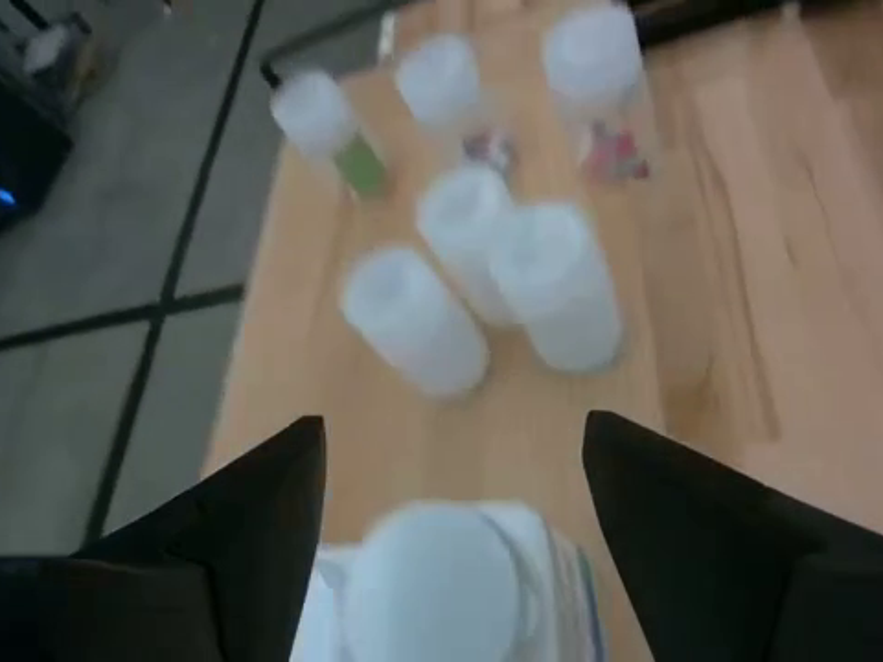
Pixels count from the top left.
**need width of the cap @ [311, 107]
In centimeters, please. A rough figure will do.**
About 3 cm, judging by the image.

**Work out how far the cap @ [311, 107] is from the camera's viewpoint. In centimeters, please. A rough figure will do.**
Roughly 27 cm.

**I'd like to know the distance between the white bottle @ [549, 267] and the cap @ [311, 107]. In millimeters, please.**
Around 152 mm, point to point.

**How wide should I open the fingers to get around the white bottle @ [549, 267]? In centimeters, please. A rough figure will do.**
I'd say 3 cm.

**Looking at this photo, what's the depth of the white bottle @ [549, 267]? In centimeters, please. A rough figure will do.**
The depth is 17 cm.

